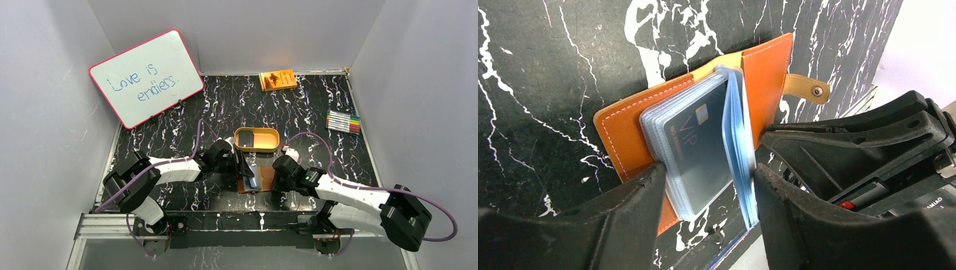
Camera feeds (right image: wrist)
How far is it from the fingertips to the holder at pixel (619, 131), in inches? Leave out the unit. 2.2
